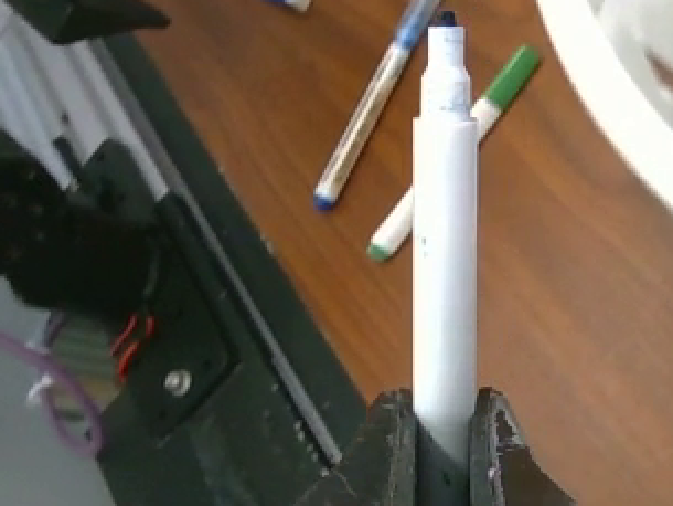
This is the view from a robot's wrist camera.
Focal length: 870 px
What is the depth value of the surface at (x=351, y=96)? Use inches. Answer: 18.7
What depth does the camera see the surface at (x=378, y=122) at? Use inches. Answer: 18.0
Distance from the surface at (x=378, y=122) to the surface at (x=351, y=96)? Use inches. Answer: 1.1
